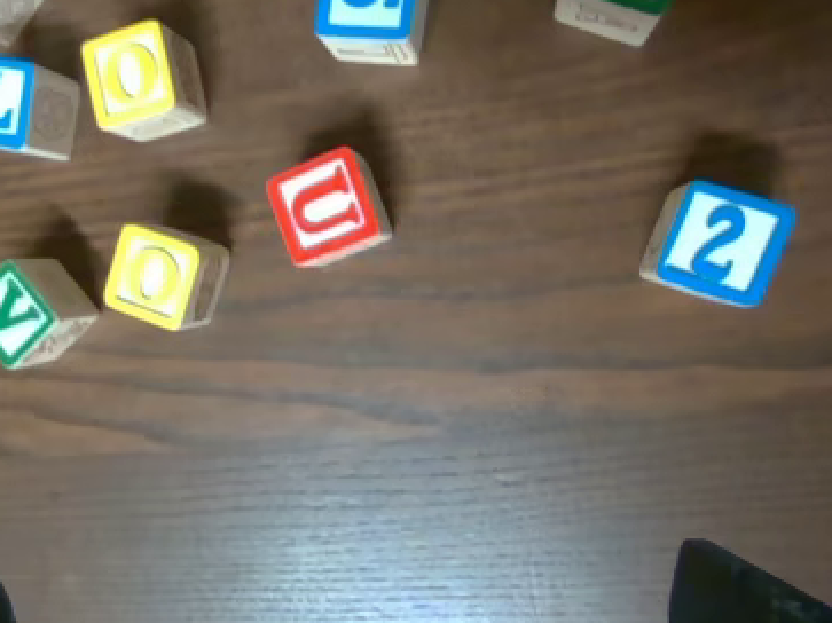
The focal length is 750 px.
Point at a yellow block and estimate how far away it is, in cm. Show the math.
Position in the image: (157, 262)
Endpoints: (139, 319), (167, 235)
Apparent size = √((167 - 139)² + (319 - 235)²) = 89 px
True size ≈ 3.0 cm
Depth = focal length · true size / apparent size = 750 · 3.0 / 89 = 25.3 cm
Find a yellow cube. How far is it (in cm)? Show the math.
Position in the image: (140, 67)
Endpoints: (89, 95), (198, 67)
Apparent size = √((198 - 89)² + (95 - 67)²) = 113 px
True size ≈ 3.9 cm
Depth = focal length · true size / apparent size = 750 · 3.9 / 113 = 25.9 cm
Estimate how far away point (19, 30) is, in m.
0.286
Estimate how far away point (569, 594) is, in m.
0.262
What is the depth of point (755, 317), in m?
0.238
